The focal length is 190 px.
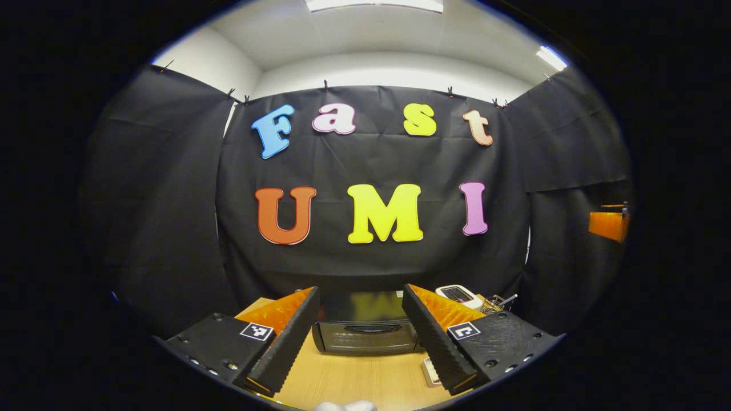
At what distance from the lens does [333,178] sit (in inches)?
32.35

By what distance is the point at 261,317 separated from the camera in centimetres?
7.8

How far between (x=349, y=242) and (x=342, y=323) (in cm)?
45.4

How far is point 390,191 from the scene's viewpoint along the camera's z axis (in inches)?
32.46

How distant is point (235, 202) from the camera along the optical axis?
731mm

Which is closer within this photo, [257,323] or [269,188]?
[257,323]

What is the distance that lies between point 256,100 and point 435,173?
1177 mm

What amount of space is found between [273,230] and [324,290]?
390 millimetres

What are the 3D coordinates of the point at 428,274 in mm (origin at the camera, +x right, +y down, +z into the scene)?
(301, 345, 767)

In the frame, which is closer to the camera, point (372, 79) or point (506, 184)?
point (506, 184)

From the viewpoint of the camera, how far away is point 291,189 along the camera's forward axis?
0.80 meters

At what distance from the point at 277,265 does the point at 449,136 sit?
1147 millimetres

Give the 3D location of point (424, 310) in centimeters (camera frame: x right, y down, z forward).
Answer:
(3.9, 7.3, 9.5)

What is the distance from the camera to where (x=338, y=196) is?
817 millimetres

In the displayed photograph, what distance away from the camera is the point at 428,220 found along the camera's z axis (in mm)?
814

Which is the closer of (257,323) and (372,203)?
(257,323)

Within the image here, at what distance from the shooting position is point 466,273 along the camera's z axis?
2.556 ft
